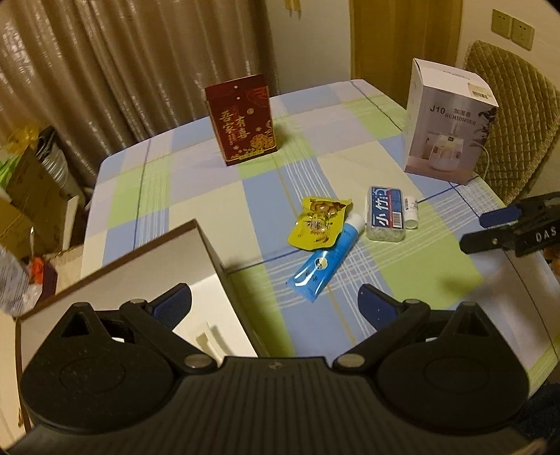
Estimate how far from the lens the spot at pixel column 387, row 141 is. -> 499 mm
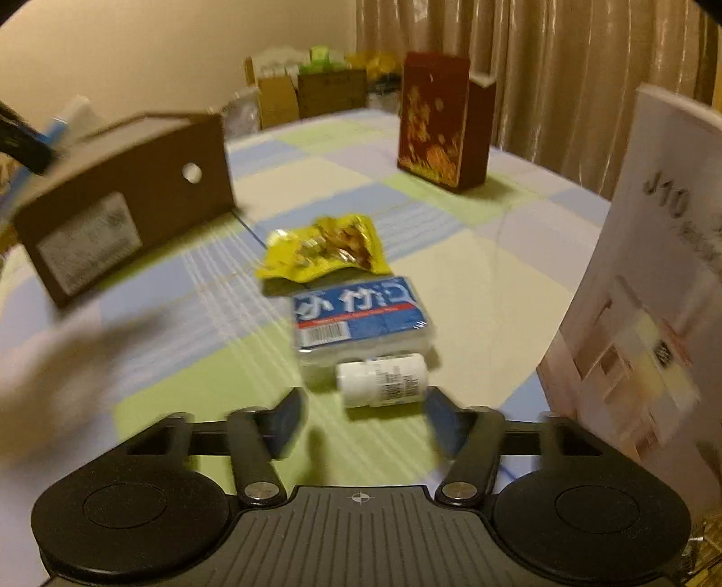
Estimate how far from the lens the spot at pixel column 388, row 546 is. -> 44 mm
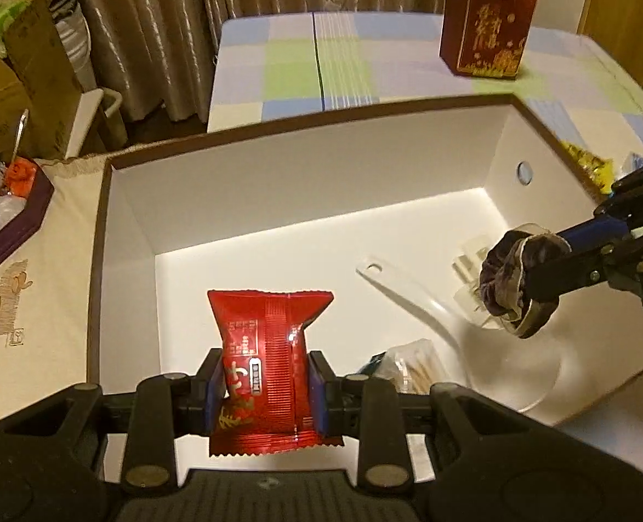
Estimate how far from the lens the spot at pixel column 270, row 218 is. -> 360 mm
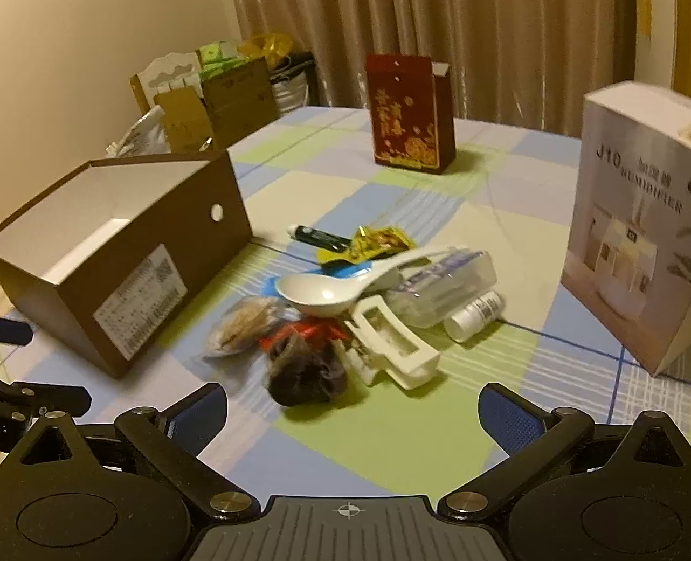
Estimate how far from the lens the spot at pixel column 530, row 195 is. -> 475 mm
